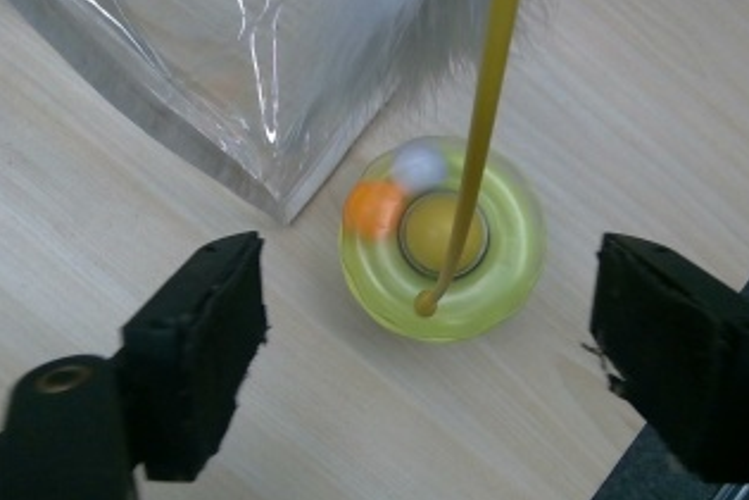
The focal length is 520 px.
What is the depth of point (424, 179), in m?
0.21
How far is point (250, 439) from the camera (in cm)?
25.3
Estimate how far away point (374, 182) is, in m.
0.21
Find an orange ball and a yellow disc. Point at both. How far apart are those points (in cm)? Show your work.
Orange ball: at (376, 203), depth ≈ 20.8 cm
Yellow disc: at (424, 229), depth ≈ 20.5 cm
Offset across the image ≈ 2.2 cm
Depth offset = 20.8 - 20.5 = 0.3 cm
Straight-line distance = √(offset across the image² + depth offset²) = √(2.2² + 0.3²) = 2.2 cm
